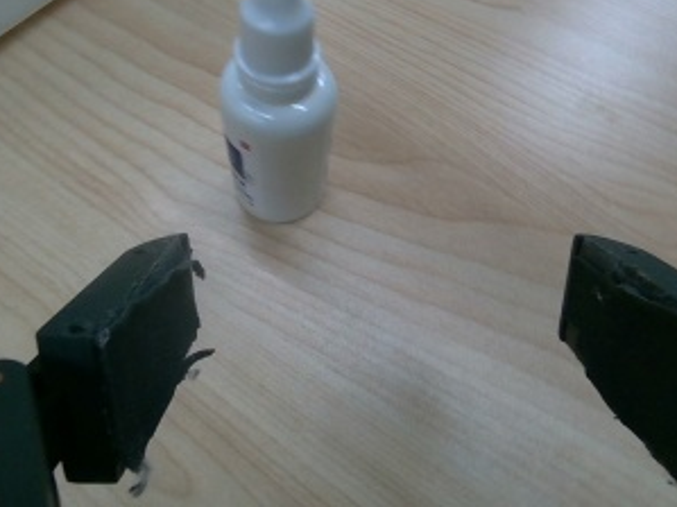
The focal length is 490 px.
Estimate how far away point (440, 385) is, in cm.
14.3
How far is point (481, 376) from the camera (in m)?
0.145
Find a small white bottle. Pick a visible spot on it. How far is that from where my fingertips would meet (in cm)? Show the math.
Where the fingertips would meet: at (377, 263), depth ≈ 11.2 cm
Small white bottle: at (277, 87), depth ≈ 11.3 cm
Forward = object depth − fingertip depth = 11.3 − 11.2 = 0.1 cm
Right of the fingertips ≈ -2.3 cm
Down from the fingertips ≈ -4.1 cm
Straight-line distance = √(forward² + right² + down²) = √(0.1² + (-2.3)² + (-4.1)²) = 4.7 cm
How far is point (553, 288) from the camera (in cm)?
16.0
